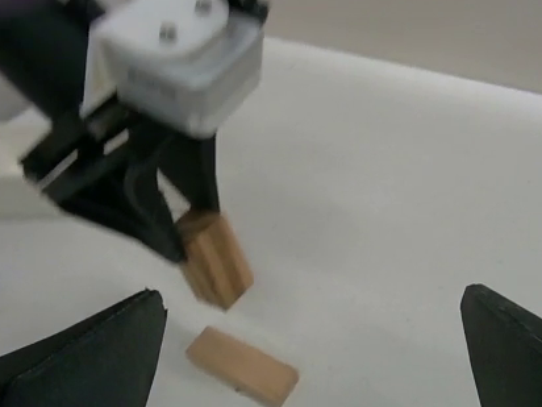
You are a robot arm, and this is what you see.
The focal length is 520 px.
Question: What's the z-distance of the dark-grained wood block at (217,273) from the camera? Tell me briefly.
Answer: That's 32.1cm.

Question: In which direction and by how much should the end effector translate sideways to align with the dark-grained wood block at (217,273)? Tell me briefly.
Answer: My estimate is 6.4cm left.

